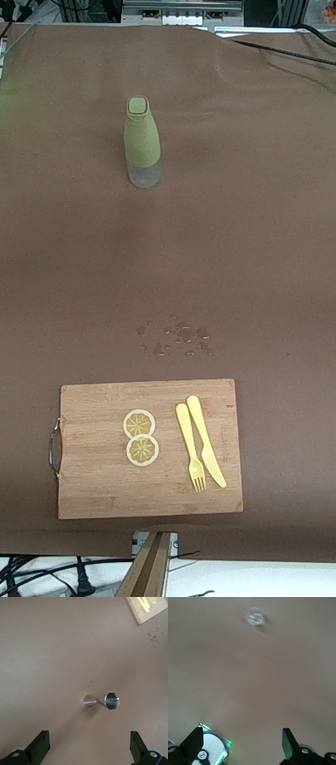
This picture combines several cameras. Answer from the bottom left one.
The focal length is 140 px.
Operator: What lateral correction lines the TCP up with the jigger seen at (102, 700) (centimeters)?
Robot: right 2.0
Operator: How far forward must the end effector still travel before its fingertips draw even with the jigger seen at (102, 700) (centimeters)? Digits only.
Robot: 20.2
